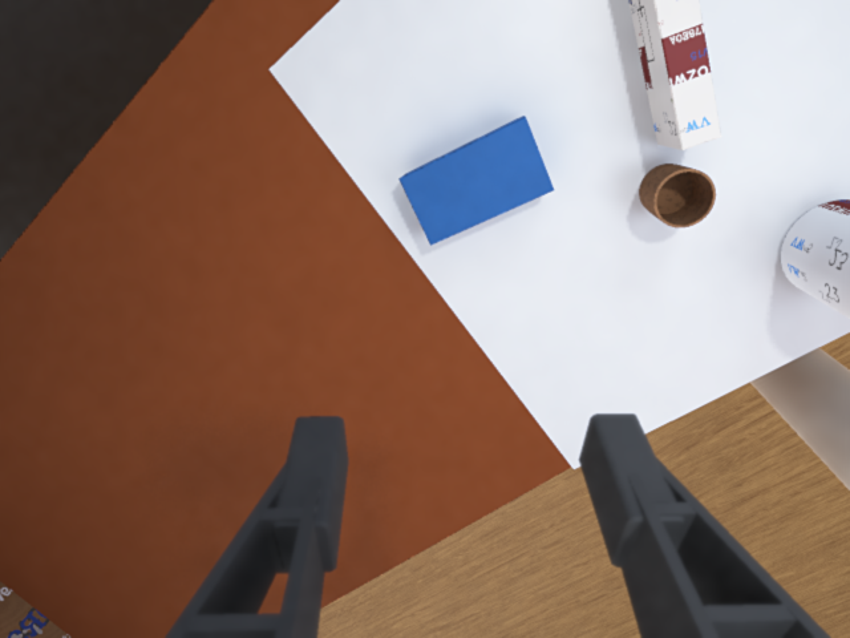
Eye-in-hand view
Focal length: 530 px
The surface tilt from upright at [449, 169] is 90°.
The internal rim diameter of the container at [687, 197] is 3.7 centimetres.
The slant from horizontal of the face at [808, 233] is 90°.
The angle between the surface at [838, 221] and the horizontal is 90°.
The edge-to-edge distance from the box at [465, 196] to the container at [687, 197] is 6.8 centimetres.
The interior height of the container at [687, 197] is 4.0 centimetres.
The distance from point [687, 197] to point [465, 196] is 17.1 centimetres.
